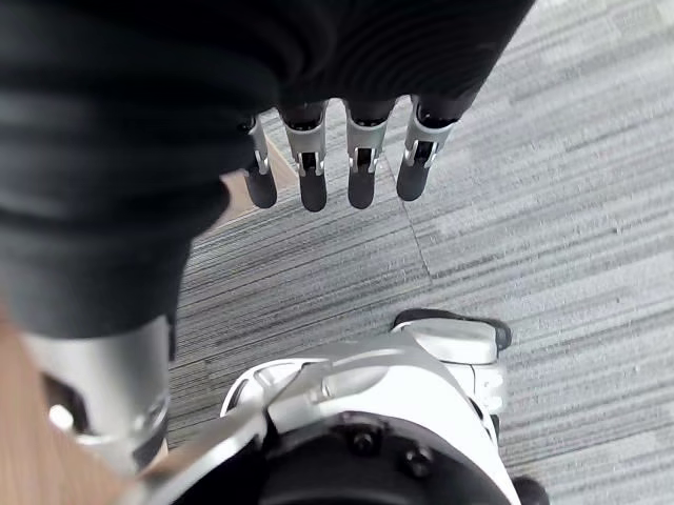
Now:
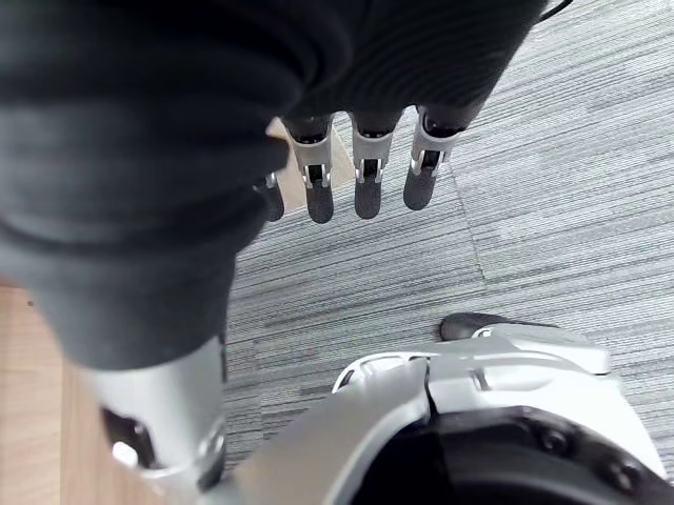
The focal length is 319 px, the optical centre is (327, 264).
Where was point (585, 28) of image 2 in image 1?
hidden
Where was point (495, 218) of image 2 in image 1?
[434, 214]
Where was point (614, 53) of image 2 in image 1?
[530, 43]
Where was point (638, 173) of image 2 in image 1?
[558, 162]
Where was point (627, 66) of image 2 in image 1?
[542, 57]
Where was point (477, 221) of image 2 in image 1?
[418, 218]
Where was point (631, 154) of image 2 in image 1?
[551, 144]
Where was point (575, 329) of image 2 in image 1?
[512, 315]
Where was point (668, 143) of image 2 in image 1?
[582, 131]
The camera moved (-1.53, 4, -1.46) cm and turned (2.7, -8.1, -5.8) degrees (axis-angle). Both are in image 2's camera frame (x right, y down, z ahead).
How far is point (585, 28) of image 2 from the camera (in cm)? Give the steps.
Same point in image 1: hidden, so can't triangulate
Estimated depth ≈ 55.2 cm
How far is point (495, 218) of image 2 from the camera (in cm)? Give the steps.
Same point in image 1: (434, 214)
Lens distortion: small
Corrected for the turn = (434, 214) rotated by (-2.7, 8.1, 5.8) degrees = (490, 241)
Disparity in y = 241 − 218 = 23 px
Pixels from centre = 241 − 264 = -23 px
Depth = (focal length × move down − pixels from centre × move ahead) ÷ disparity = (319 × 4 − (-23) × (-1.46)) ÷ 23 = (1276 − 33.58) ÷ 23 = 1242.42 ÷ 23 = 54.0 cm
